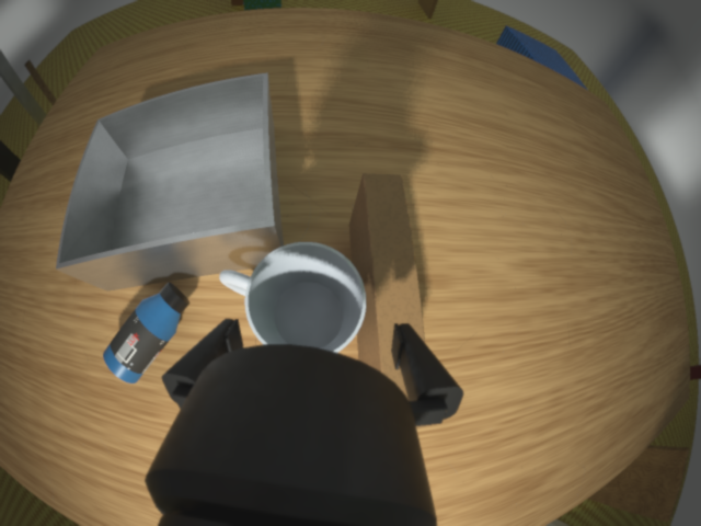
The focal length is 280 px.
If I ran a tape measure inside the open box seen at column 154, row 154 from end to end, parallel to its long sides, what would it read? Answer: Approx. 0.214 meters
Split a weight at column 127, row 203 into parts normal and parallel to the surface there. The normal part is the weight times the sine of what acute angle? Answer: Approx. 90°
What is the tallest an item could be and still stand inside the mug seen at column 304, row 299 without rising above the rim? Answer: Approx. 0.086 meters
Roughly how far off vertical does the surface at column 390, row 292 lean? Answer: Approx. 90°
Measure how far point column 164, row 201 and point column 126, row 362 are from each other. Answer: Approx. 0.187 meters
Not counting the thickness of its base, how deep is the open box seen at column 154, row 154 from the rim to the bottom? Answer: Approx. 0.084 meters
